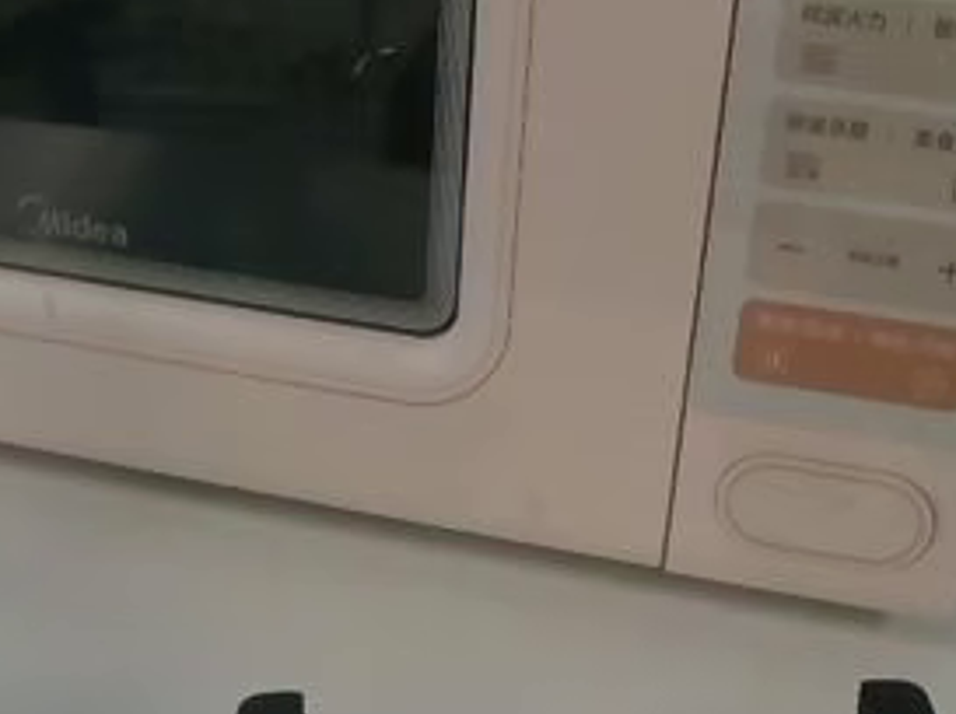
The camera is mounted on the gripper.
Find the distance between the button and the camera.
1. 24.8 cm 2. 53.2 cm 3. 78.0 cm 4. 36.3 cm
4

From the camera, how far is the orange key?
1. 24.1 cm 2. 49.6 cm 3. 16.8 cm 4. 34.6 cm
4

how far the orange key near (852, 358) from the button near (824, 509)
1. 1.7 cm 2. 2.7 cm 3. 1.0 cm 4. 4.5 cm
4

